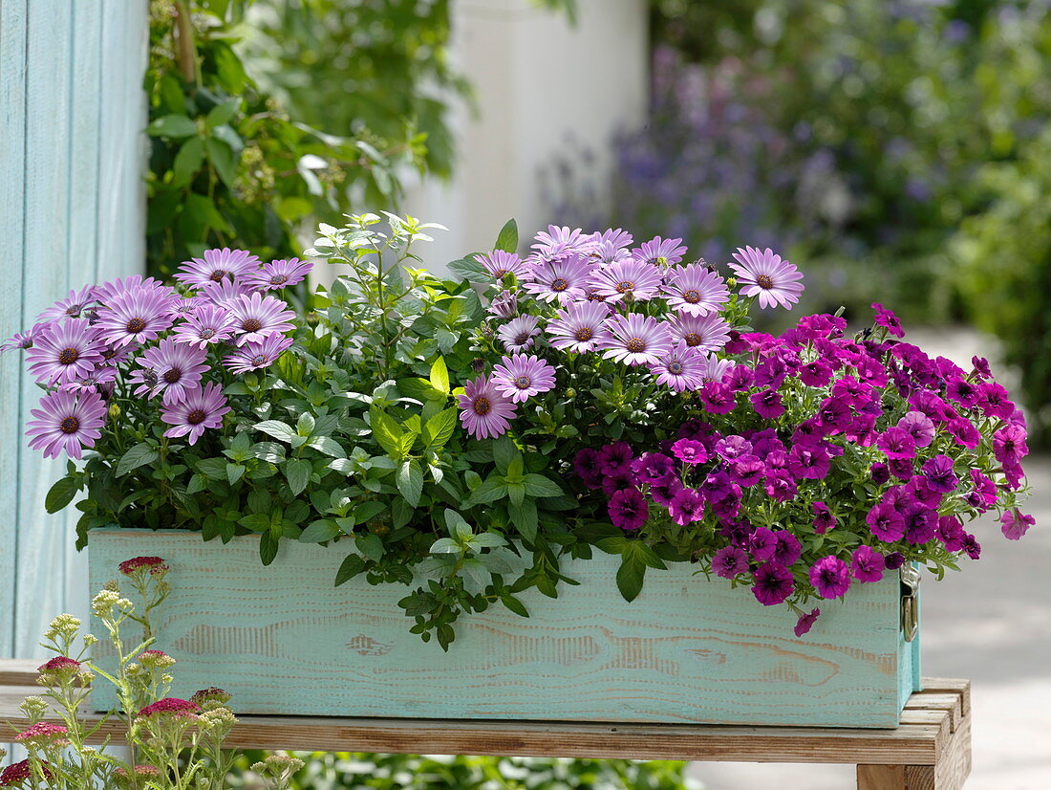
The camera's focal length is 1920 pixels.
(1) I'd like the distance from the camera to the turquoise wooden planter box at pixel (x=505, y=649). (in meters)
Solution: 1.51
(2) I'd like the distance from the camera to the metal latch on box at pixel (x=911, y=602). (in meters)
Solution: 1.50
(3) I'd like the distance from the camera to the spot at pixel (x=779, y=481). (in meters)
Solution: 1.43
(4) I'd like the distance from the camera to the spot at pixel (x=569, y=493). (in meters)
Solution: 1.53
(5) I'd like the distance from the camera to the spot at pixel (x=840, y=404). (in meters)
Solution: 1.46
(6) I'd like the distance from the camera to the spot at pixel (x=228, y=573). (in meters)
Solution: 1.52
